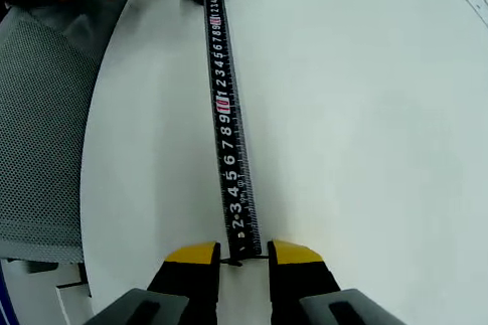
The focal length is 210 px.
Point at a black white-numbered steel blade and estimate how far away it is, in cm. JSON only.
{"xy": [241, 224], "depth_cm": 12.2}
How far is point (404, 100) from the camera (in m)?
0.125
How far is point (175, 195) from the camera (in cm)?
15.2
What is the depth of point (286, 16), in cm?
17.5
